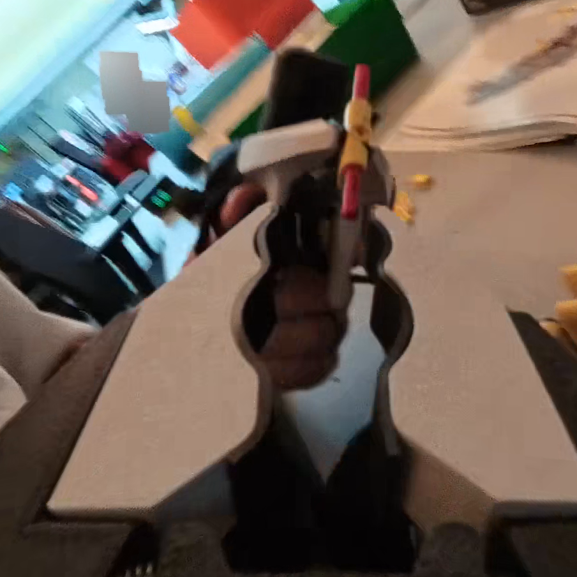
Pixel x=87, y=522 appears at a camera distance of 6.6 cm.
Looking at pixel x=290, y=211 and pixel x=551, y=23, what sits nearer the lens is pixel x=290, y=211.
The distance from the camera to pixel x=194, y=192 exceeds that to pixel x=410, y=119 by 31.2 cm.
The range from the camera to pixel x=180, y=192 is 87.7 cm.
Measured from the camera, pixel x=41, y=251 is 150.0 cm away.
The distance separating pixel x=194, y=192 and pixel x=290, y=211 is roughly 66.9 cm.
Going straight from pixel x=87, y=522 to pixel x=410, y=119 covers 52.9 cm.
